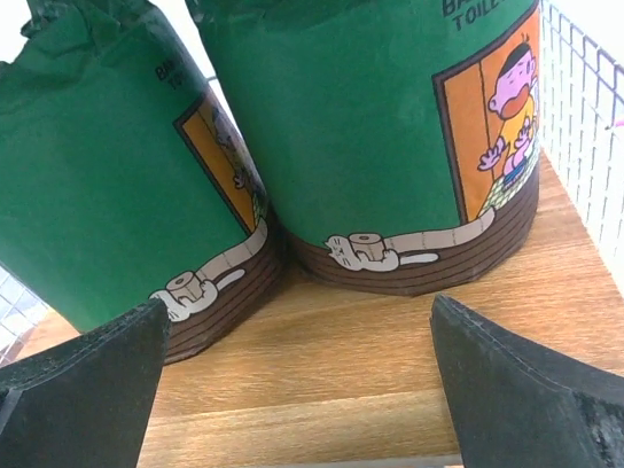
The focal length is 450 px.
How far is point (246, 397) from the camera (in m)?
0.171
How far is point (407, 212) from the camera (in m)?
0.160
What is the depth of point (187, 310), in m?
0.191
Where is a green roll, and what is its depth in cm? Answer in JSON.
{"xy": [102, 178], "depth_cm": 15.6}
